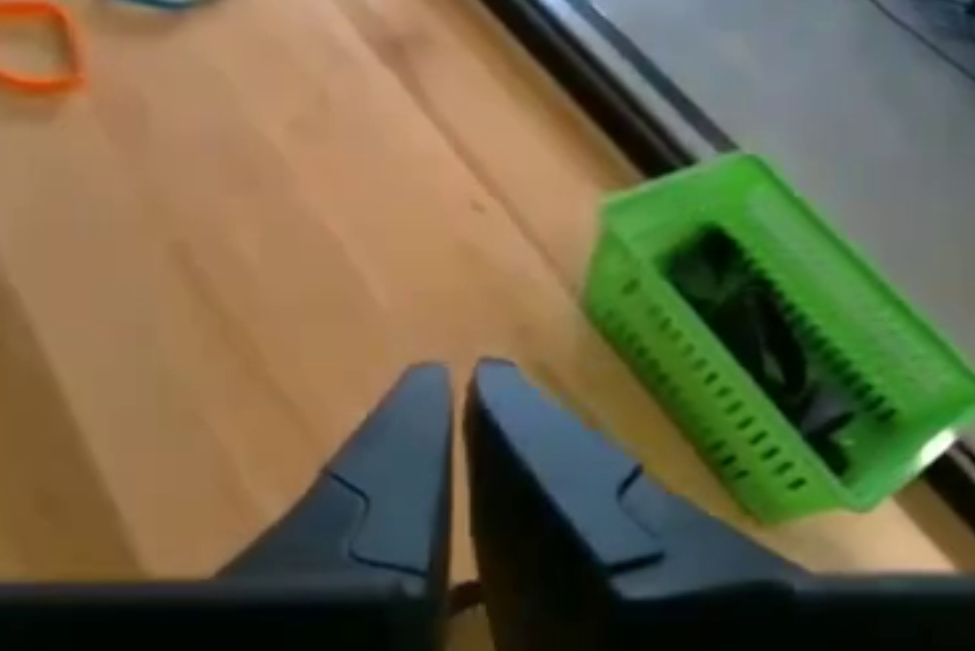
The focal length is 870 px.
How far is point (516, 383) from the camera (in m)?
0.095
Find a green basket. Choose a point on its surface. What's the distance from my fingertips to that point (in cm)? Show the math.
Where the fingertips would meet: at (470, 398), depth ≈ 10.9 cm
Green basket: at (891, 360), depth ≈ 38.2 cm
Forward = object depth - fingertip depth = 38.2 - 10.9 = 27.3 cm
Right of the fingertips ≈ 21.4 cm
Down from the fingertips ≈ 3.0 cm
Total distance = √(forward² + right² + down²) = √(27.3² + 21.4² + 3.0²) = 34.8 cm
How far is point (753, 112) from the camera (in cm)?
208.5
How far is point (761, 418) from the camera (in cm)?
32.6
